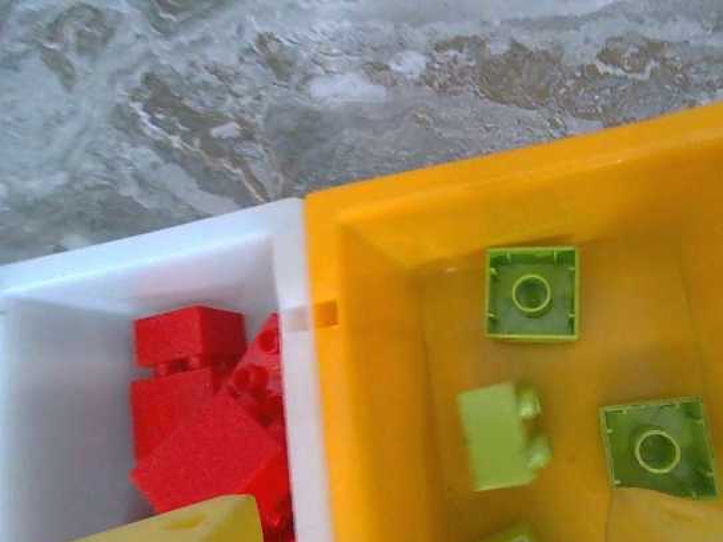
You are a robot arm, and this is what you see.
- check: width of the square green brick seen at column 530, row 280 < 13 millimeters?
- no
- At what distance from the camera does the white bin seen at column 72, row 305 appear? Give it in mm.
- 187 millimeters
